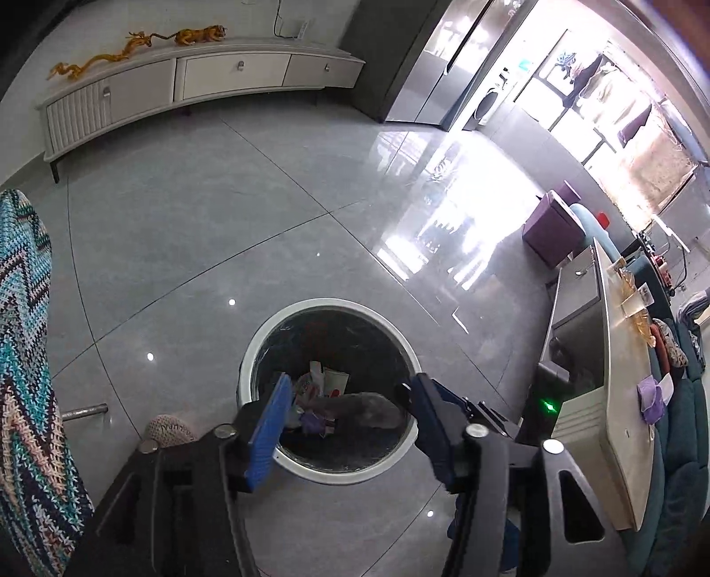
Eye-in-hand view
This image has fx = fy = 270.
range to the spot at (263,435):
8.6 cm
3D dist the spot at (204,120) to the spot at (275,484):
145.5 cm
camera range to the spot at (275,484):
45.2 cm
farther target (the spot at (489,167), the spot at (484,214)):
The spot at (489,167)
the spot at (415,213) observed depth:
106.0 cm
